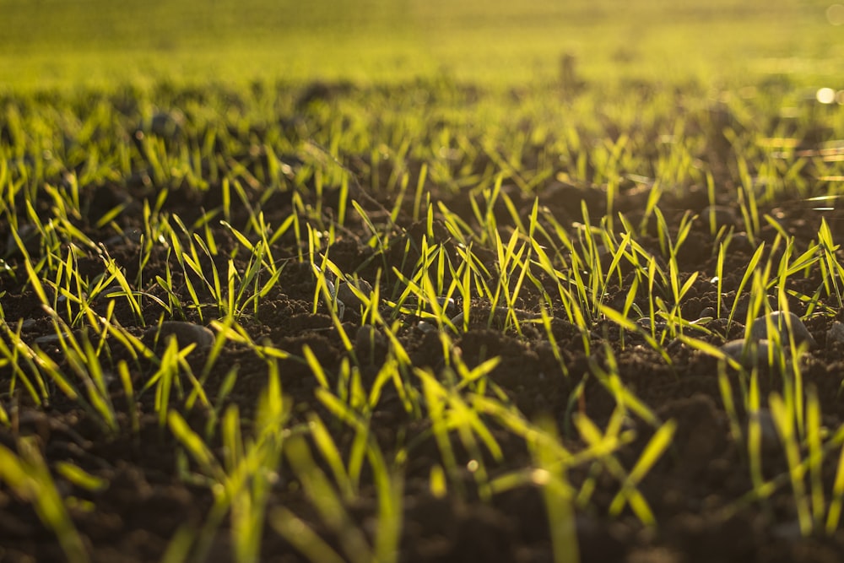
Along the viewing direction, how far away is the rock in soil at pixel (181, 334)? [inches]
about 41.9 inches

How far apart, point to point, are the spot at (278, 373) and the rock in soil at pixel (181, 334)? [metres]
about 0.111 metres

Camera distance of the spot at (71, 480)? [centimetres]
about 87.6 centimetres

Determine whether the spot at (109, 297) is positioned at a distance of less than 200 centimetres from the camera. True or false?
true

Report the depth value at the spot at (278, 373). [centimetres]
about 100.8 centimetres

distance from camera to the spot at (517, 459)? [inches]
about 35.0 inches

